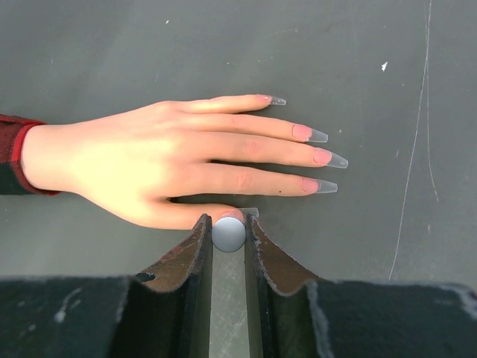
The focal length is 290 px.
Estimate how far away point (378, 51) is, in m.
0.192
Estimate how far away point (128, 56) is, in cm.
23.8
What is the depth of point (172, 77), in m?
0.225
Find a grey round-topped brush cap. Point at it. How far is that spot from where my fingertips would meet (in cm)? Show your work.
Where the fingertips would meet: pixel (231, 221), depth ~ 14.9 cm
Grey round-topped brush cap: pixel (229, 233), depth ~ 11.5 cm
Forward = object depth - fingertip depth = 11.5 - 14.9 = -3.4 cm
Right of the fingertips ~ 0.0 cm
Down from the fingertips ~ 0.0 cm
Total distance = sqrt(forward**2 + right**2 + down**2) = sqrt((-3.4)**2 + 0.0**2 + 0.0**2) = 3.4 cm
